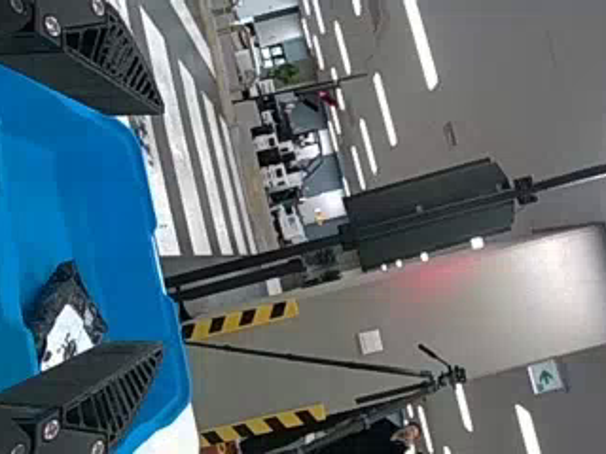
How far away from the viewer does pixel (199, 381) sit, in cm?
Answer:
The camera is 247.1 centimeters from pixel (199, 381).
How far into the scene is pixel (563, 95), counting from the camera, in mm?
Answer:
The camera is 2537 millimeters from pixel (563, 95).
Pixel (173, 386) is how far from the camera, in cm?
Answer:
Roughly 45.8 centimeters from the viewpoint.
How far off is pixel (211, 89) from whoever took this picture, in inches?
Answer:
231.7 inches, roughly.
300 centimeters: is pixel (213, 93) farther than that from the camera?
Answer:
Yep
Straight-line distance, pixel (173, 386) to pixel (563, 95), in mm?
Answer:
Best guess: 2925 millimeters.
